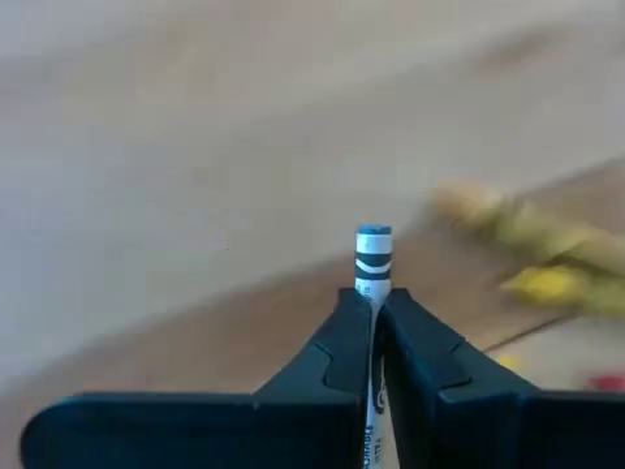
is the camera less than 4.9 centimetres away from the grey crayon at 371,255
no
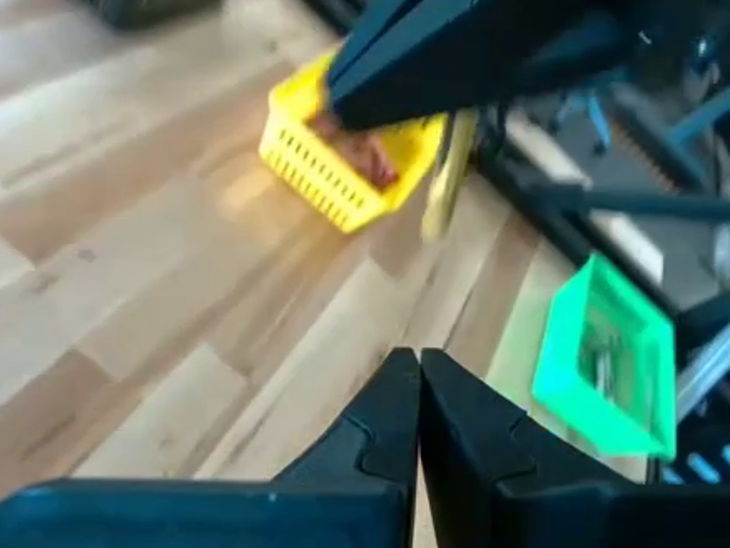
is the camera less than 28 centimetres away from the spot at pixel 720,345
no
